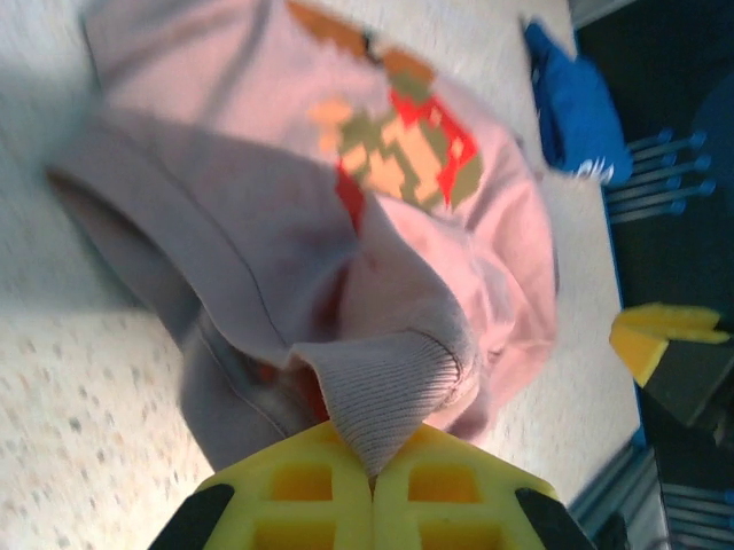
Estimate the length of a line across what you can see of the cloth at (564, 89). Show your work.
Real span ≈ 18.9 cm
Endpoints: (545, 32), (594, 174)
Span in pixels = √((594 - 545)² + (174 - 32)²) = 150 px
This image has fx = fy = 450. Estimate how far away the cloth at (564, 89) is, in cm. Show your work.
Depth = focal length · real span / span in pixels = 450 · 18.9 / 150 = 56.7 cm
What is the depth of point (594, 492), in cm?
50.2
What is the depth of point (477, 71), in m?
0.450
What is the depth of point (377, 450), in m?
0.071
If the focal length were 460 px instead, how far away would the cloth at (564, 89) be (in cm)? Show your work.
Depth = focal length · real span / span in pixels = 460 · 18.9 / 150 = 58.0 cm
